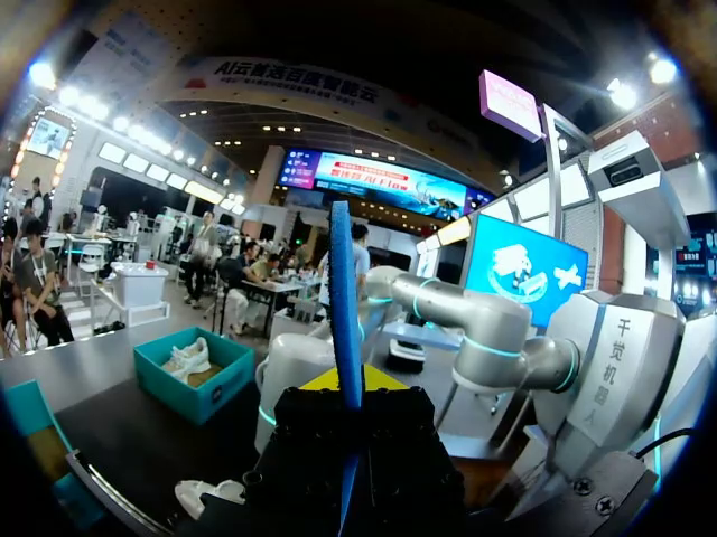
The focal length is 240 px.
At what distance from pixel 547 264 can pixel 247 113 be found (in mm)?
6551

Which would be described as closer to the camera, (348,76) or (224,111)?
(348,76)

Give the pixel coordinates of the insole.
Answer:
(342,302)

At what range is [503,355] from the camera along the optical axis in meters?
0.33

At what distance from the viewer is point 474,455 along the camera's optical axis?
1.30 metres

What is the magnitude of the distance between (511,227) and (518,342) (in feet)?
4.52

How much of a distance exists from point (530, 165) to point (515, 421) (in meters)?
4.32

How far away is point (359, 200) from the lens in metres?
6.20

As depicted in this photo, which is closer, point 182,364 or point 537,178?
point 182,364

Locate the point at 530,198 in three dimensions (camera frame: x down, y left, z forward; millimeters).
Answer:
(-1136, -2613, 2733)

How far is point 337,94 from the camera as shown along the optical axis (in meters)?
3.87

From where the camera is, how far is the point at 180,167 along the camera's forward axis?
4678 mm

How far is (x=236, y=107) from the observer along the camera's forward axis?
4178 mm

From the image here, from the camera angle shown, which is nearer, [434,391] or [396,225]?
[434,391]

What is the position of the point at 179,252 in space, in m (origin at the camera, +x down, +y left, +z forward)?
(-0.490, 3.985, 4.246)

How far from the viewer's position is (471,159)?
4388 mm

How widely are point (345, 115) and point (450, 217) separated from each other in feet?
12.11

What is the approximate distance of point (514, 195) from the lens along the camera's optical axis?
3.18m
